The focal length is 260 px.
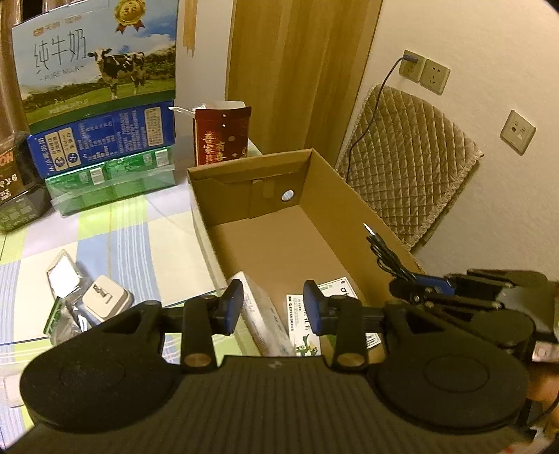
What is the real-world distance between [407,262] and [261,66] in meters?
0.555

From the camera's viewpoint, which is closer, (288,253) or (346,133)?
(288,253)

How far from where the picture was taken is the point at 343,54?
25.51 inches

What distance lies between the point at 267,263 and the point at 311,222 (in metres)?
0.122

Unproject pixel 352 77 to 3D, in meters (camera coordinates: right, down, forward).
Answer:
(0.243, -0.473, 0.727)

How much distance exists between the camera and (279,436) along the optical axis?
0.038 meters

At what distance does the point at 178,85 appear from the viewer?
93.0 centimetres

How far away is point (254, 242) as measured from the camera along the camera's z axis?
418 millimetres

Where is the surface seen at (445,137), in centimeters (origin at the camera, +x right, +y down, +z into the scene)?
(43.1, -22.1, 54.7)

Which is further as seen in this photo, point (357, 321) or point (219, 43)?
point (219, 43)

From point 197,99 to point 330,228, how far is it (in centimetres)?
65.0

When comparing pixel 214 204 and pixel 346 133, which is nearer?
pixel 214 204

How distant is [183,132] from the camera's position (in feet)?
1.515

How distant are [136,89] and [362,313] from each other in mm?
397

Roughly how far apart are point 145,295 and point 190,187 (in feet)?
0.528

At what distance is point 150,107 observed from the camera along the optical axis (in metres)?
0.342

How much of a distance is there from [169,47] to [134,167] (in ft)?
0.683

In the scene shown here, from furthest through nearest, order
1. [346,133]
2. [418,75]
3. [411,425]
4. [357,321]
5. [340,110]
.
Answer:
1. [346,133]
2. [340,110]
3. [418,75]
4. [357,321]
5. [411,425]

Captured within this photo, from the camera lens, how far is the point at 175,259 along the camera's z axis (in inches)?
14.49

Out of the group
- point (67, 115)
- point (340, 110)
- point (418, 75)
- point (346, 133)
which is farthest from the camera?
point (346, 133)

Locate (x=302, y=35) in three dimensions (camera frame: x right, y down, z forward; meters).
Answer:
(0.065, -0.486, 0.547)

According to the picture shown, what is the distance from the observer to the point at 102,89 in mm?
277

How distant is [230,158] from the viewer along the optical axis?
465mm
